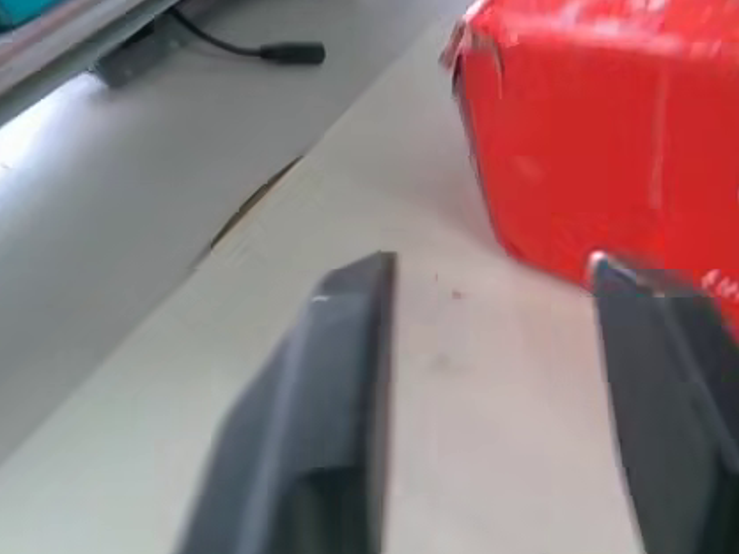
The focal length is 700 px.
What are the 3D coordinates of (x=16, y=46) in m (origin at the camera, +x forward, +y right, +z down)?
(0.296, -0.145, -0.095)

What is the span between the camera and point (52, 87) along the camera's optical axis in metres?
0.32

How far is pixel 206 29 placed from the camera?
407 millimetres

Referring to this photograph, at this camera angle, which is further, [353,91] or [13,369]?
[353,91]

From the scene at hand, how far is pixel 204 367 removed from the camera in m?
0.23

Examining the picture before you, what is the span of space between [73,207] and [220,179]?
2.67 inches

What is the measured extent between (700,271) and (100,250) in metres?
0.23

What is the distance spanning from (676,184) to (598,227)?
0.03 m

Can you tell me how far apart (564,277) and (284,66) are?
0.679 ft

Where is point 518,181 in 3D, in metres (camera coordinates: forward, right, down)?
(0.201, 0.044, -0.028)

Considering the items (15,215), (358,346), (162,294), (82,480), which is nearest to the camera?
(358,346)

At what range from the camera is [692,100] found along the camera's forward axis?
5.78 inches

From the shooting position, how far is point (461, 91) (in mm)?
195

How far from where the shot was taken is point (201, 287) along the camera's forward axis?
0.26 meters

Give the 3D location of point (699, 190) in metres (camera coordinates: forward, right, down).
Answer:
(0.160, 0.079, -0.021)

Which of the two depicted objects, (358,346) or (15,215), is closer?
(358,346)

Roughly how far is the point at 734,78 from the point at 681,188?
3.2cm

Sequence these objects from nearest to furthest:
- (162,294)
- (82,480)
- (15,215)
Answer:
(82,480) → (162,294) → (15,215)

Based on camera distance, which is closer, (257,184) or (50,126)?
(257,184)

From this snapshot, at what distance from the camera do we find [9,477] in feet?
0.74

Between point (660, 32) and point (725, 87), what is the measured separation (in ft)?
0.07

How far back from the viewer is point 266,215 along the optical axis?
27.9cm

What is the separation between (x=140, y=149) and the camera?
0.34 meters
